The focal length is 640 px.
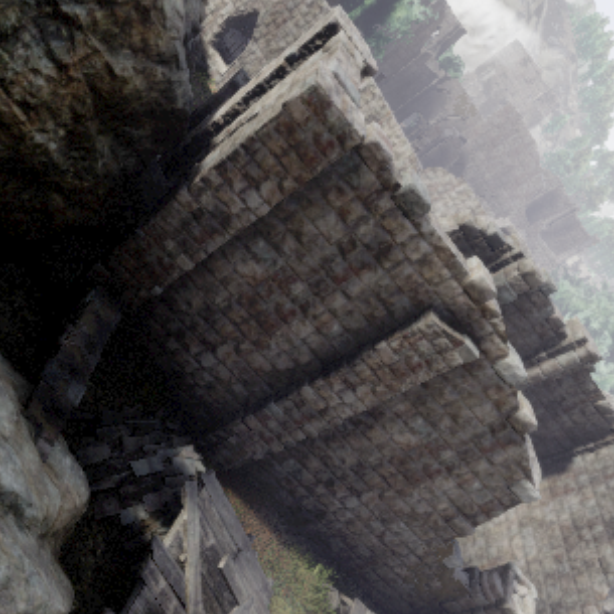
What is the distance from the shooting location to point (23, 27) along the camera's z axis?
9.61 metres

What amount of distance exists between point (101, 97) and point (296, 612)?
1249 cm

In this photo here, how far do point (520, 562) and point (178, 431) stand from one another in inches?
647

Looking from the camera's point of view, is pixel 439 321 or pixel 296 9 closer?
pixel 439 321

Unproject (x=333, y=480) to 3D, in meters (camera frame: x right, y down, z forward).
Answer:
(0.61, 4.55, 16.73)

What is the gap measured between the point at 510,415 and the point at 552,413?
42.7ft

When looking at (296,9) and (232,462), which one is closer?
(232,462)

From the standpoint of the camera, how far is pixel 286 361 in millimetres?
14770

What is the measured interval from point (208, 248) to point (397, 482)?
7.90m

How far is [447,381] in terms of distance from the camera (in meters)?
14.8

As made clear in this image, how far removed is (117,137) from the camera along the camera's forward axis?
12350 mm

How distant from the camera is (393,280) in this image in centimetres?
1353

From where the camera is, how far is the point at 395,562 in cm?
1834

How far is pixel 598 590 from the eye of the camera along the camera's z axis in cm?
2287

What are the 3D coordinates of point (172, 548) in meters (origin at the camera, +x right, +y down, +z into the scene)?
(-2.50, 4.52, 11.35)

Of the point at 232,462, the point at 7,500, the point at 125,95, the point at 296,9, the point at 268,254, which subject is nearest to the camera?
the point at 7,500

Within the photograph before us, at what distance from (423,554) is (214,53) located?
2815 centimetres

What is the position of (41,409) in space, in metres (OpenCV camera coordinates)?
(-4.49, 1.74, 10.17)

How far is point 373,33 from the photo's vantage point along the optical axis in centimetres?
6166

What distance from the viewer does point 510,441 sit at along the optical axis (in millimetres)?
15625

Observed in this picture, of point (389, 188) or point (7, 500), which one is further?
point (389, 188)

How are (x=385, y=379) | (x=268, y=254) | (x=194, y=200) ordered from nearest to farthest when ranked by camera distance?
(x=194, y=200)
(x=268, y=254)
(x=385, y=379)

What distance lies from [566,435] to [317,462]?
1491cm
